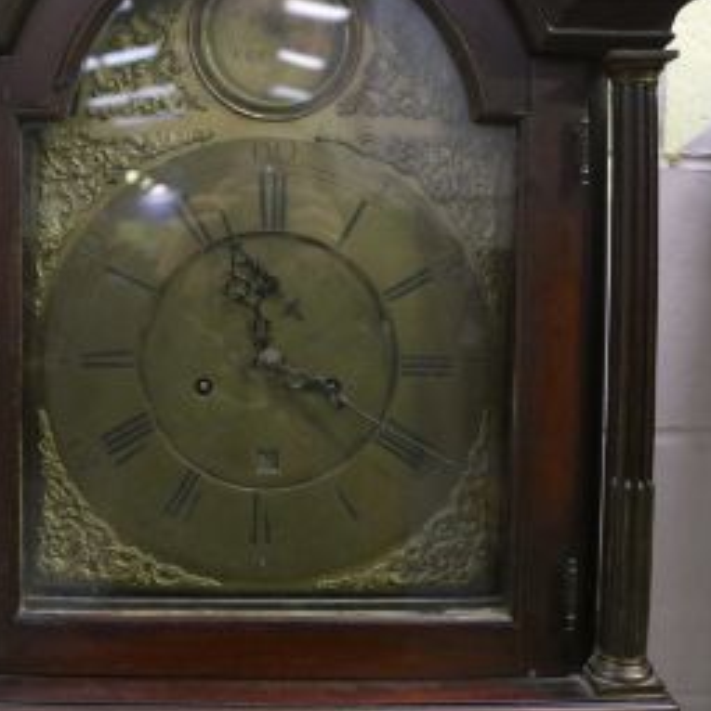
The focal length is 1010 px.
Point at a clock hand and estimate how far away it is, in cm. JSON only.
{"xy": [347, 402], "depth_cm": 64.0}
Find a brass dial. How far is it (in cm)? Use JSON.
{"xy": [266, 363], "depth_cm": 63.5}
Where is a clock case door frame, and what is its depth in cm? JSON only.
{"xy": [536, 335], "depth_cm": 63.3}
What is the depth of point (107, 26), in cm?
63.6
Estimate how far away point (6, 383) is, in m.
0.629
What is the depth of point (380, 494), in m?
0.644
